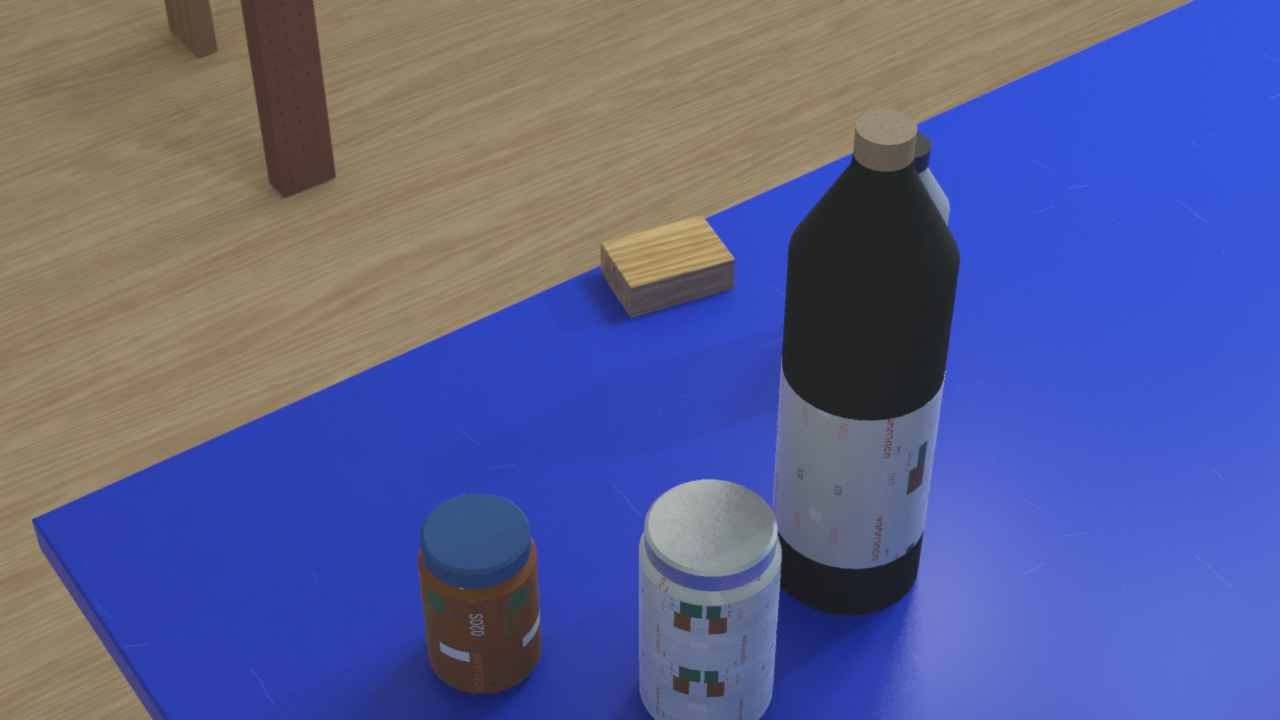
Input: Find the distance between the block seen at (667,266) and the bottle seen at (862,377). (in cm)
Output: 33.9
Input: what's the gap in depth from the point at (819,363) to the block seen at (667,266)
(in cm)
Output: 31.1
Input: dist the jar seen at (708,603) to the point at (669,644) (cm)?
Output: 4.4
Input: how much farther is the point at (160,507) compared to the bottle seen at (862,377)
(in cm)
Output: 18.9
